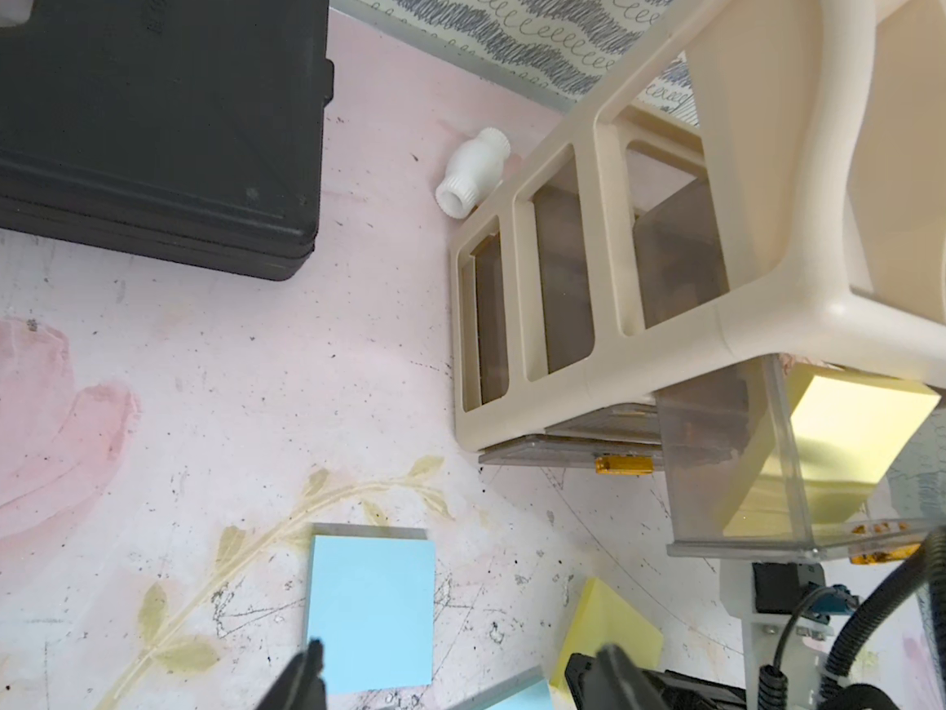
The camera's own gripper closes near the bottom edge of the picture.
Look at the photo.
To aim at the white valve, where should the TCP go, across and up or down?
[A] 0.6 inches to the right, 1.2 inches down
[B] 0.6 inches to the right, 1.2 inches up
[B]
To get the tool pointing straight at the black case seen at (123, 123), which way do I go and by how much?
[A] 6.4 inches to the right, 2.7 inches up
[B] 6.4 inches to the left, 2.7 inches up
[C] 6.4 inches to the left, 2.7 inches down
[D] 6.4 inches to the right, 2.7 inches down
[B]
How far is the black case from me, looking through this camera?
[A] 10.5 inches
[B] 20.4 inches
[A]
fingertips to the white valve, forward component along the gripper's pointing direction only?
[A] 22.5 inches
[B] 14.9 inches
[B]
